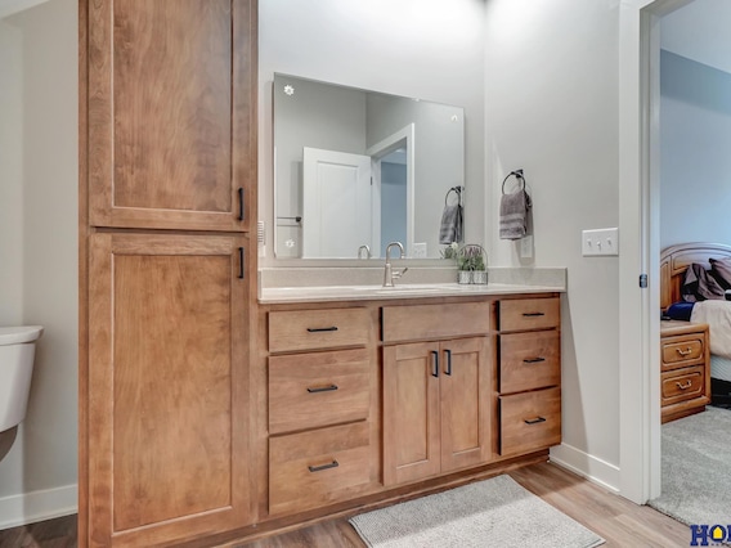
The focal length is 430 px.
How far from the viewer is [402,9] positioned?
7.77 ft

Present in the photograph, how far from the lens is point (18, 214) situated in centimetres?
163

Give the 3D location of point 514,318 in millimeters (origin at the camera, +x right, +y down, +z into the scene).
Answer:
(681, 204, 1968)

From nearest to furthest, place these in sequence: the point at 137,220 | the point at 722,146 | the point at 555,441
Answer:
the point at 137,220
the point at 555,441
the point at 722,146

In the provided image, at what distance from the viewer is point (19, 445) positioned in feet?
5.37

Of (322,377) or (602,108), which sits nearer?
(322,377)

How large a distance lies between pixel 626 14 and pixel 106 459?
2.56 m

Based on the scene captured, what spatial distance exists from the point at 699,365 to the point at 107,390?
3.22 m

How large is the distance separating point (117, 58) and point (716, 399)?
392 cm

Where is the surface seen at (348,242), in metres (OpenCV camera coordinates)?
(-0.09, -0.17, 2.27)

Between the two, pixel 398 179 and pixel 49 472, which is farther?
pixel 398 179

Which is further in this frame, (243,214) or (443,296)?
(443,296)

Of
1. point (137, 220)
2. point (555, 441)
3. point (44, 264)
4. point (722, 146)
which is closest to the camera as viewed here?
point (137, 220)

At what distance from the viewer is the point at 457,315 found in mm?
1831

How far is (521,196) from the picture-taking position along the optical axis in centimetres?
229

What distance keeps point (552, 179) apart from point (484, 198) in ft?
1.64

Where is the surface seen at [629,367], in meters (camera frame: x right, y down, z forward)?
(1.09, 0.39, 1.78)

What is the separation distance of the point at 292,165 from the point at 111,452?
143cm

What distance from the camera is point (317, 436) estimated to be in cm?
155

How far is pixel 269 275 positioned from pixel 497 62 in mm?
1826

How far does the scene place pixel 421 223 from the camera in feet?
8.07

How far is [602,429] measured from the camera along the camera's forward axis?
190cm

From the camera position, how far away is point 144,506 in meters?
1.34
